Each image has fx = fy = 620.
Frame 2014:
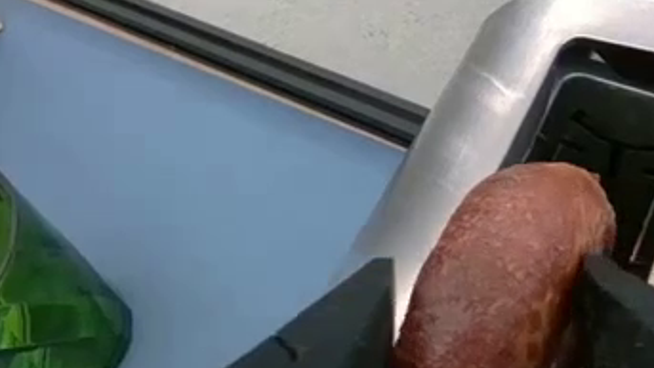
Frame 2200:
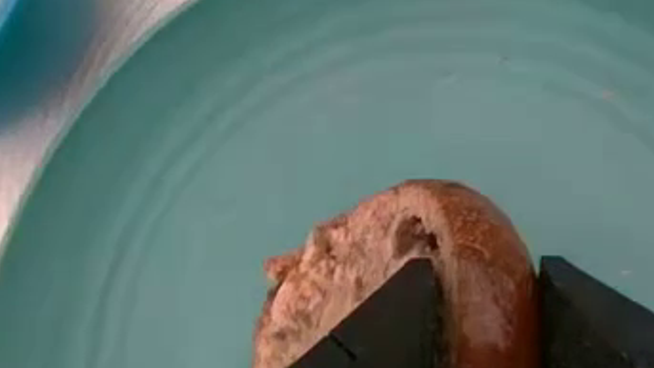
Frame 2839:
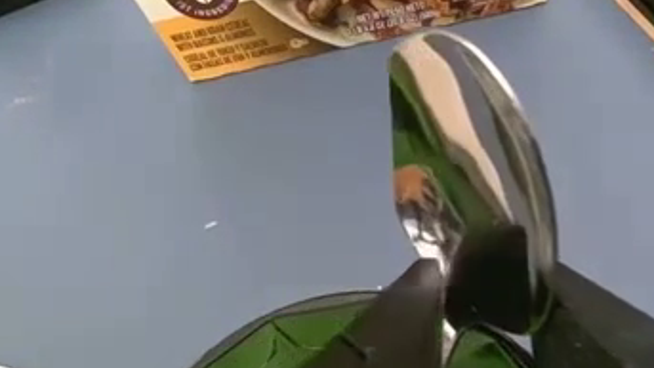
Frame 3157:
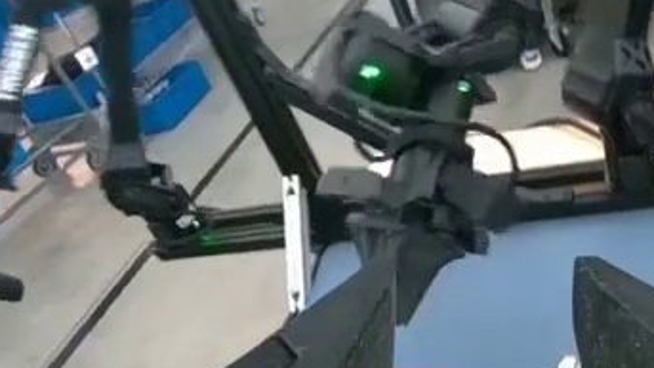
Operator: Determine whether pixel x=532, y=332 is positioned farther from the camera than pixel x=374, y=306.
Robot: Yes
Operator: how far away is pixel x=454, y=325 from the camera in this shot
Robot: 576mm
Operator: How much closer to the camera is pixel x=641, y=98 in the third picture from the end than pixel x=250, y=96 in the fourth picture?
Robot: 507mm
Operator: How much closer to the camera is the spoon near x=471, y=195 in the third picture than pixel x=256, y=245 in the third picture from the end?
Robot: 102mm
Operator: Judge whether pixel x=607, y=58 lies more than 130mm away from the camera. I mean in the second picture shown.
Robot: Yes
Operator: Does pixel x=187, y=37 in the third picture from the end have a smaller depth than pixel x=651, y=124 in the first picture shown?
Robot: No
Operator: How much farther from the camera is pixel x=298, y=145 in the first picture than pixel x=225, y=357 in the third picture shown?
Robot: 253mm
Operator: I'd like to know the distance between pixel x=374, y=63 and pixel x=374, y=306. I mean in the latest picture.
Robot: 380mm
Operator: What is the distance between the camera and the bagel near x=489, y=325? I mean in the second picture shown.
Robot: 87mm
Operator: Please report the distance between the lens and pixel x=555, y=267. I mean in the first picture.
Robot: 92mm
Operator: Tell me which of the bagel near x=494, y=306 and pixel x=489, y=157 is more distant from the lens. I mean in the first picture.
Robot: Pixel x=489, y=157
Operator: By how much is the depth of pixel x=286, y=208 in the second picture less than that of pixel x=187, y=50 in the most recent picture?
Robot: 4398mm
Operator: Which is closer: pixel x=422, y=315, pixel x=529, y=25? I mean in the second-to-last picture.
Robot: Pixel x=422, y=315
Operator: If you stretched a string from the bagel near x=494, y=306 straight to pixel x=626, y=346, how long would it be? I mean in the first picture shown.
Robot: 19mm
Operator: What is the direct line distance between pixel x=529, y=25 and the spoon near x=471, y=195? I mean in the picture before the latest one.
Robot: 227mm
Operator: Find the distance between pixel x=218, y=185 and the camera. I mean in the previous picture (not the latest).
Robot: 299mm
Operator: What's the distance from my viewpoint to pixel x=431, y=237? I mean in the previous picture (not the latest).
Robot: 113mm
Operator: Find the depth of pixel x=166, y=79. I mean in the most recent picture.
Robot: 4167mm
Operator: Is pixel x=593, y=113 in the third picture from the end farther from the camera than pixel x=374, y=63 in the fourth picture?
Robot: No
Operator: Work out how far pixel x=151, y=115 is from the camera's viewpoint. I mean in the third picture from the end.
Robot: 197mm
